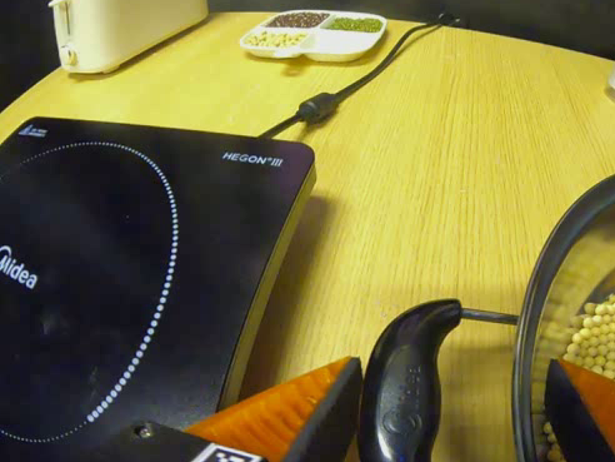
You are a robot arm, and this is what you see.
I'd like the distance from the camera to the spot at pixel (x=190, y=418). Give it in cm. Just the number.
11.3
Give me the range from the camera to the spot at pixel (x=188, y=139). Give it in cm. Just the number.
20.6
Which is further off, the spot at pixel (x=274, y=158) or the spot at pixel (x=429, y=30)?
spot at pixel (x=429, y=30)
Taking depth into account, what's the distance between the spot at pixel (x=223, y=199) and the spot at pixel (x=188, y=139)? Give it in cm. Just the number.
5.8
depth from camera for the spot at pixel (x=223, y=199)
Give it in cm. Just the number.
17.3
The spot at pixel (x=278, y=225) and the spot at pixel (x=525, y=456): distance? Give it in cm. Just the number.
12.6
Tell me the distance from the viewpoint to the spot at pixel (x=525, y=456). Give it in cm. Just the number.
8.1
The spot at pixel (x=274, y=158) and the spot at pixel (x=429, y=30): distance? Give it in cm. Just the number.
38.9
